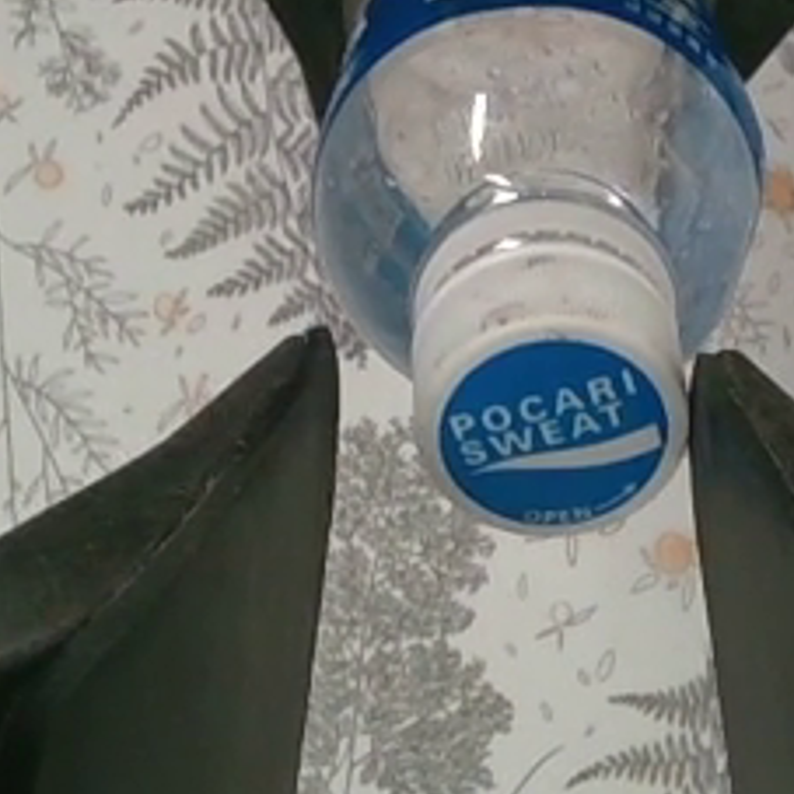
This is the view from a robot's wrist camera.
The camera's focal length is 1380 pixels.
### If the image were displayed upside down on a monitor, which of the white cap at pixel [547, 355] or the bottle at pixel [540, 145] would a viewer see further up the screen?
The white cap

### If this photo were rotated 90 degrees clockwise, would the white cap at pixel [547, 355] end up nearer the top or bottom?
Bottom

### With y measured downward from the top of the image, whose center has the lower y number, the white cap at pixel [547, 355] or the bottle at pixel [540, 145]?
The bottle

